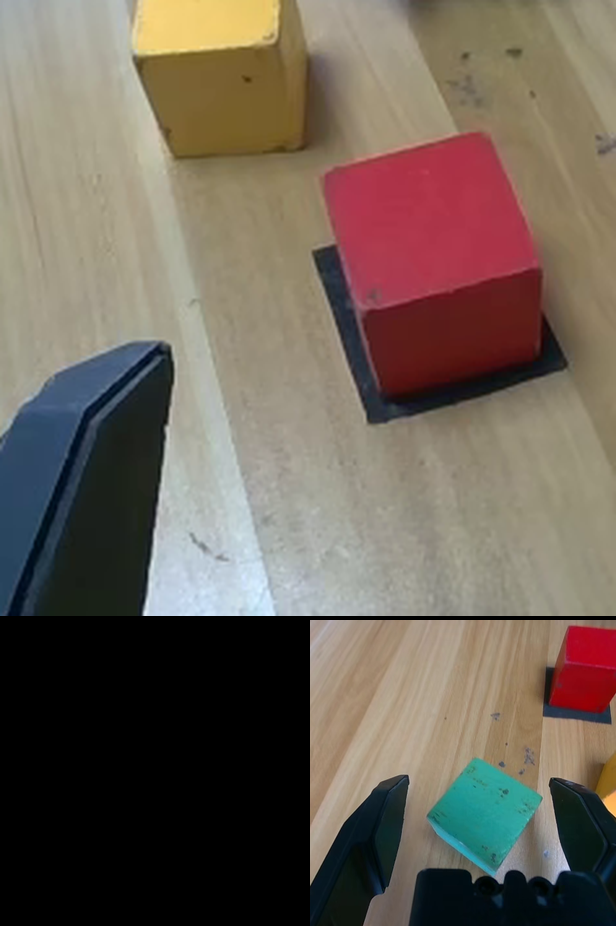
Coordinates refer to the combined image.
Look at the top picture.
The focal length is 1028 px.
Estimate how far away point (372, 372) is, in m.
0.253
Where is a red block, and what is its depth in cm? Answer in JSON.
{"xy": [435, 261], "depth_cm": 22.2}
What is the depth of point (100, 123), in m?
0.306
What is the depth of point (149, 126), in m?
0.304
